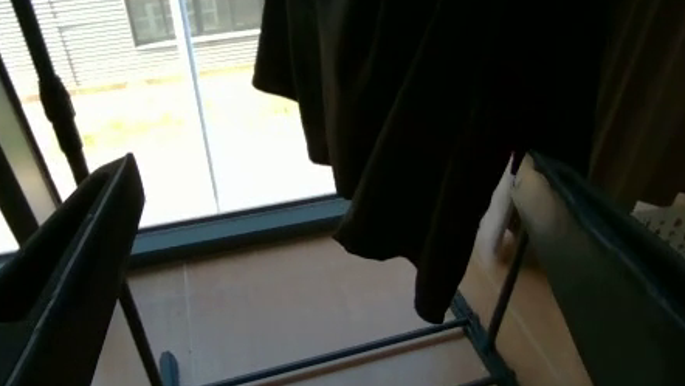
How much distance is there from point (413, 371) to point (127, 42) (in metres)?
1.078

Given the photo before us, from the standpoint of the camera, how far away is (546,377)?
1277 mm

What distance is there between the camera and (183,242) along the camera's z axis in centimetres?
151.1

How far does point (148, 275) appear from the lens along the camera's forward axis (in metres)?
1.489

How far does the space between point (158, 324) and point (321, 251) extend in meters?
0.536

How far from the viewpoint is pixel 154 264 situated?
1.508 metres

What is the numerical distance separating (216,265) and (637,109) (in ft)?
3.929

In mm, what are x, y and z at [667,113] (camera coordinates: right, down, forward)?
(740, -182, 1216)

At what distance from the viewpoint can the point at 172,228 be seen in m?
1.550

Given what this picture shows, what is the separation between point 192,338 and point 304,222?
503mm

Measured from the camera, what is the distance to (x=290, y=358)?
4.177 ft

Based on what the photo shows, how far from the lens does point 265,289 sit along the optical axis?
1.463 m

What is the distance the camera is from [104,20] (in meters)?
1.143

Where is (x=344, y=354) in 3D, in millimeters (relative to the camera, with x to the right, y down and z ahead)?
(1, 406, 1270)

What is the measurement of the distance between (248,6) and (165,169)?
0.543m

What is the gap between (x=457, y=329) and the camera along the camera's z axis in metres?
1.370

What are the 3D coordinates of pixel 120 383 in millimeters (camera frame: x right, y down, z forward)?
(-566, 485, 1218)

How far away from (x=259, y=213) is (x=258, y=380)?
0.561 metres
